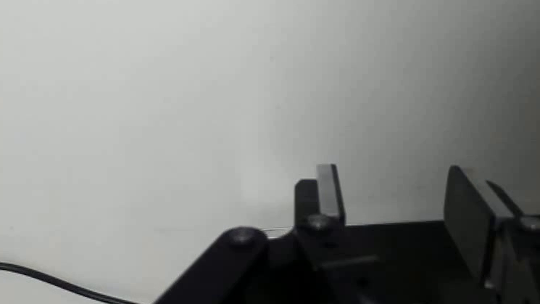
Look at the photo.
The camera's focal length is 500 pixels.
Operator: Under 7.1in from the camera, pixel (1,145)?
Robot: nope
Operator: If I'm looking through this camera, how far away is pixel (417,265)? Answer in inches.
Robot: Looks like 14.8in.
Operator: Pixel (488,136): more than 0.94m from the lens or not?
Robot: nope
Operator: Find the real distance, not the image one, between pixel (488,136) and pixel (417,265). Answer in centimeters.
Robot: Straight line: 11.7cm.
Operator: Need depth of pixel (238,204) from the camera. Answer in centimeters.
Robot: The depth is 42.8cm.
